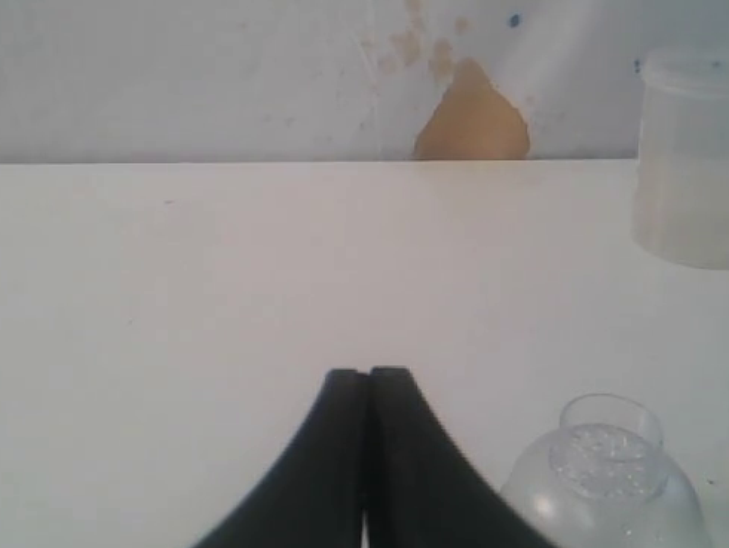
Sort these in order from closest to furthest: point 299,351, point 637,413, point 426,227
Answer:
point 637,413, point 299,351, point 426,227

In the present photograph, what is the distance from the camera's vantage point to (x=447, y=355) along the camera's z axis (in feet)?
1.47

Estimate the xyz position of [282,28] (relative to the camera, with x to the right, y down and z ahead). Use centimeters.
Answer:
(-7.4, -22.1, 64.5)

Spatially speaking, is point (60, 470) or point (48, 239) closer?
point (60, 470)

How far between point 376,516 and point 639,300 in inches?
17.00

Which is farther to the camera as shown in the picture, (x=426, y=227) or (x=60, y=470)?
(x=426, y=227)

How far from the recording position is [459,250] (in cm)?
55.7

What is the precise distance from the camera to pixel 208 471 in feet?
1.23

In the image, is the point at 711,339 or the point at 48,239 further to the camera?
the point at 48,239

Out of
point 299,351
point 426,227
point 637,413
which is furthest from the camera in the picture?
point 426,227

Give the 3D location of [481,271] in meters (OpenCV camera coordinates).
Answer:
(0.085, -0.002, 0.529)

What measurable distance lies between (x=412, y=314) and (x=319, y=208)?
0.575 ft

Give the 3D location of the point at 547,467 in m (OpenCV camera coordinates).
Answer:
(0.073, 0.077, 0.303)

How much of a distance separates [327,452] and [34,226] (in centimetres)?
59.6

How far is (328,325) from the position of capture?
1.571ft

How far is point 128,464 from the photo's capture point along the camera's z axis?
383mm

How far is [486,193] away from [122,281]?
1.023ft

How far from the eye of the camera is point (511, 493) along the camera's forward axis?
31.5 cm

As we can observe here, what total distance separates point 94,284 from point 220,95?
241mm

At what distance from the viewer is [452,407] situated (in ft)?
1.34

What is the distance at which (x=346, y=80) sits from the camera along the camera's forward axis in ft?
2.20

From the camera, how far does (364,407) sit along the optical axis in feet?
0.33

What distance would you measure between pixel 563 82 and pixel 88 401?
47.9 centimetres
